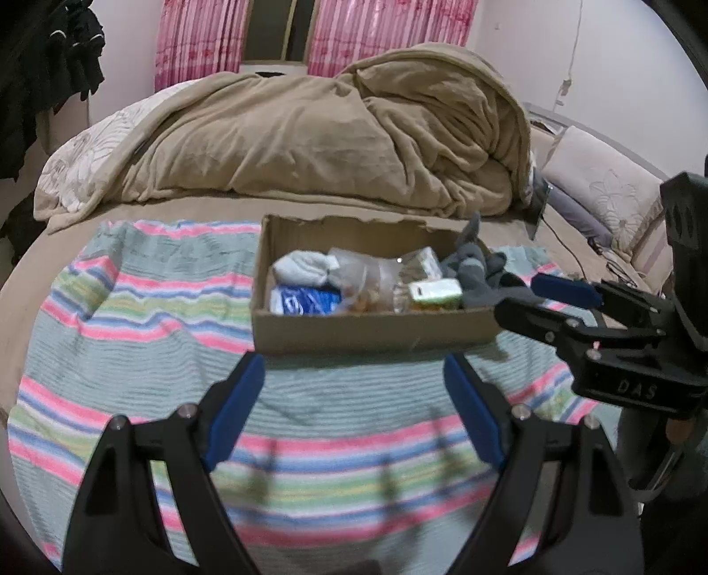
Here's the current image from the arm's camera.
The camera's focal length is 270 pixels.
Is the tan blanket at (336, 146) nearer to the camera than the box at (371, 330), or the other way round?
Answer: the box
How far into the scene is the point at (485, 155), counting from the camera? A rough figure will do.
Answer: 518 millimetres
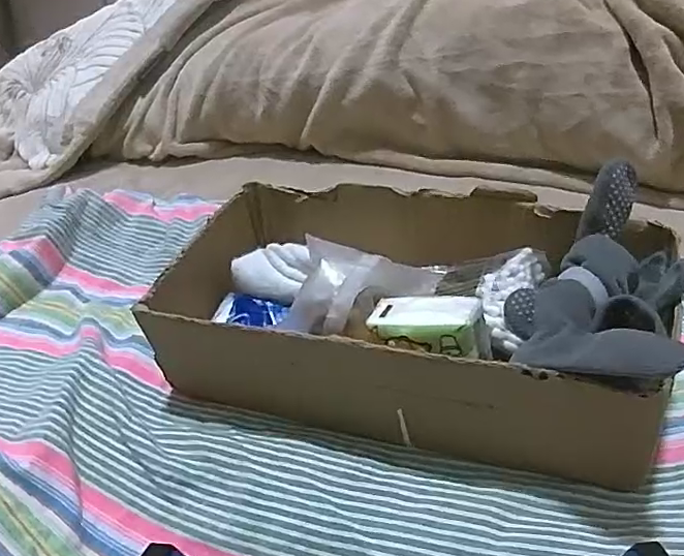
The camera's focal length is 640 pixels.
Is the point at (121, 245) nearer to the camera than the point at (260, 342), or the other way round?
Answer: the point at (260, 342)
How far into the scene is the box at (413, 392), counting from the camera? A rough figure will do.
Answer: 261 millimetres
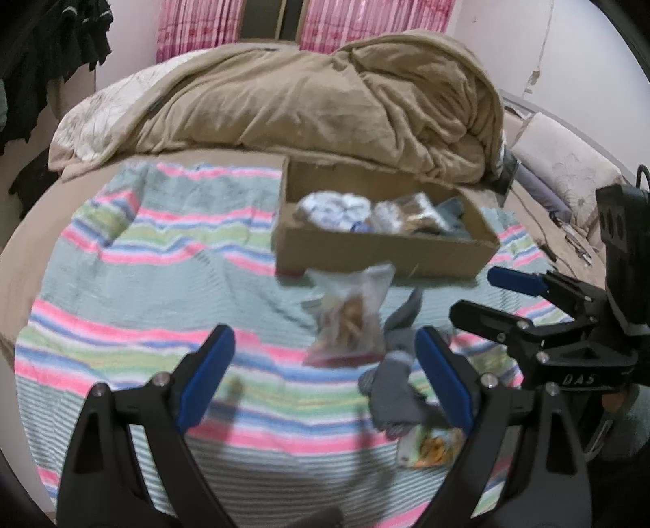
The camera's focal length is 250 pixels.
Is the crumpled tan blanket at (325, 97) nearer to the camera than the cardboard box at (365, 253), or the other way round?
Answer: the cardboard box
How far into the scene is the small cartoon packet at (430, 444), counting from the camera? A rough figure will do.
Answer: 150 millimetres
